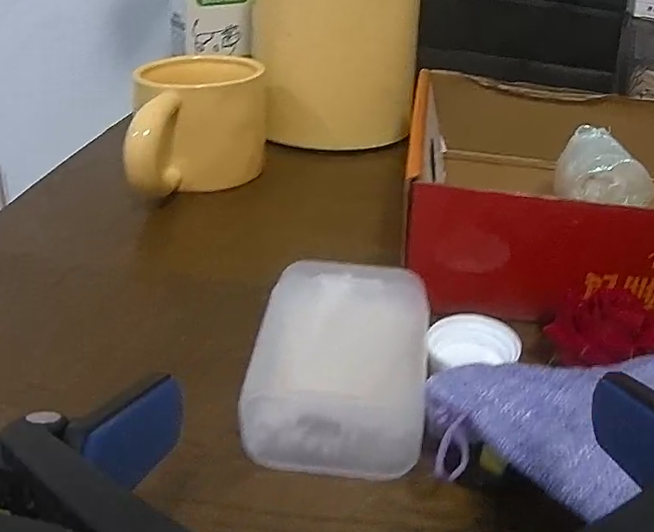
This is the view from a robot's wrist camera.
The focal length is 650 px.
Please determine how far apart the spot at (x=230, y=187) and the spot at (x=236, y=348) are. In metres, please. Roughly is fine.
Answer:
0.18 m
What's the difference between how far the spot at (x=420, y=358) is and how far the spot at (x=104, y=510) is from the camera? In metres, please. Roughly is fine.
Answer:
0.16 m
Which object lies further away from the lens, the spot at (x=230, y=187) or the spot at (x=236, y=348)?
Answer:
the spot at (x=230, y=187)
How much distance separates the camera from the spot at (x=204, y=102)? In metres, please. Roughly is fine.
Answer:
0.41 m
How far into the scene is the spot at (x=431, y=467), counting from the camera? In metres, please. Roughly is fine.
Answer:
0.23 m
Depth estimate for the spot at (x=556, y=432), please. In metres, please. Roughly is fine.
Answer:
0.18 m
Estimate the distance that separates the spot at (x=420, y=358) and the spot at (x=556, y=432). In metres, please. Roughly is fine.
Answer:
0.06 m
